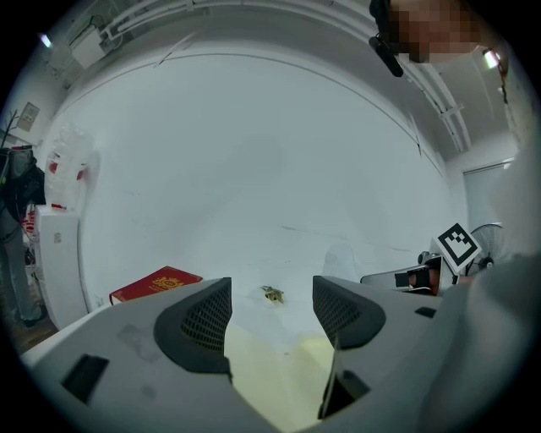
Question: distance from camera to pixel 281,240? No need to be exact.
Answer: Looks like 49 centimeters.

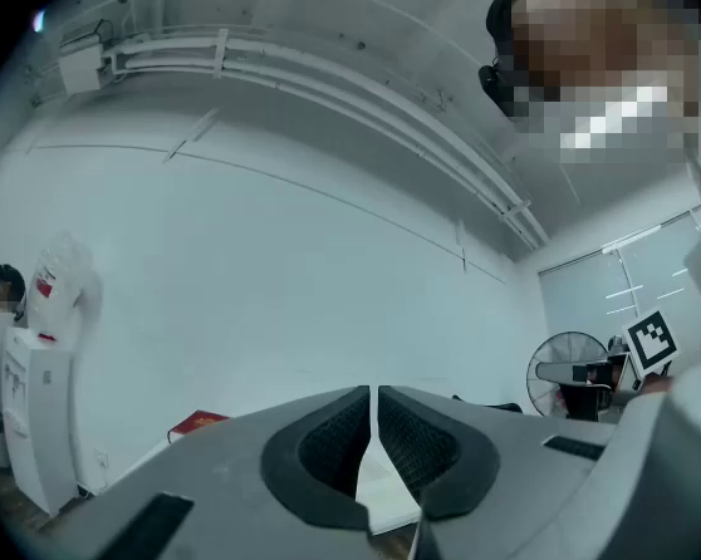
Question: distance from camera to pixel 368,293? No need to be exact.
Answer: Looks like 113 centimeters.

